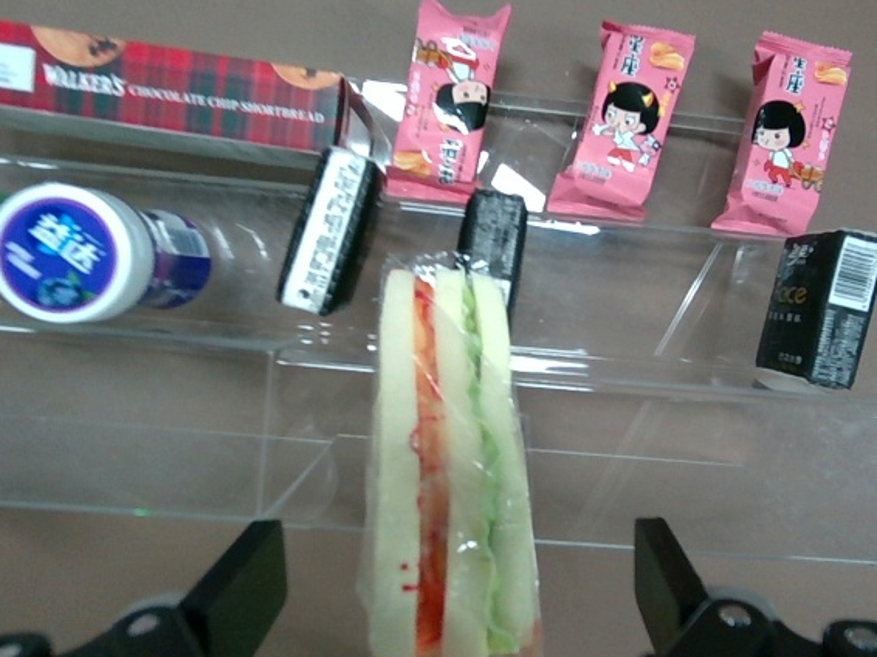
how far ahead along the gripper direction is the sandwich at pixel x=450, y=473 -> 0.035 meters
